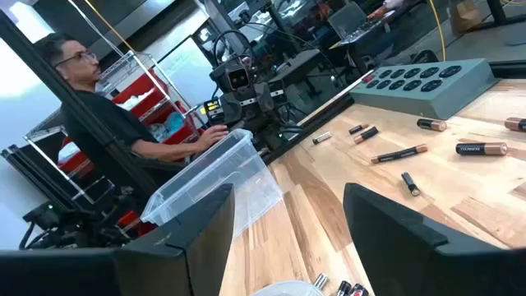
Query: Would pushing the grey-blue block at [428, 90] toward the gripper mean moving it leftward in the camera's view?
Result: Yes.
Query: If the camera image were mistakenly flipped horizontally, would the grey-blue block at [428, 90] appear to the left or right of the gripper?
Result: Left.
